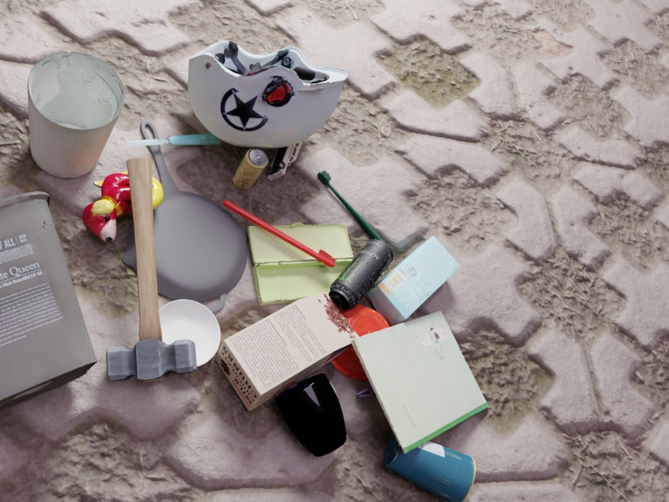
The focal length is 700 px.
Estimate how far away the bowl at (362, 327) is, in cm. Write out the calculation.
Edge pixels: (371, 308), (343, 375)
Actual size ≈ 11.7 cm
Size in the image = √((371 - 343)² + (375 - 308)²) = 73 px
Depth = focal length × actual size / size in the image = 700 × 11.7 / 73 = 112.2 cm
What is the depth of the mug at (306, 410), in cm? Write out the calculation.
Edge pixels: (298, 382), (333, 451)
Actual size ≈ 11.5 cm
Size in the image = √((333 - 298)² + (451 - 382)²) = 77 px
Depth = focal length × actual size / size in the image = 700 × 11.5 / 77 = 104.5 cm
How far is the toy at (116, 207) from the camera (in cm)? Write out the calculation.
Edge pixels: (88, 230), (156, 179)
Actual size ≈ 13.0 cm
Size in the image = √((156 - 88)² + (230 - 179)²) = 85 px
Depth = focal length × actual size / size in the image = 700 × 13.0 / 85 = 107.1 cm
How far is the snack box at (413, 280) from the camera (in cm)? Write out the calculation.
Edge pixels: (380, 313), (446, 249)
Actual size ≈ 15.9 cm
Size in the image = √((446 - 380)² + (313 - 249)²) = 92 px
Depth = focal length × actual size / size in the image = 700 × 15.9 / 92 = 121.0 cm
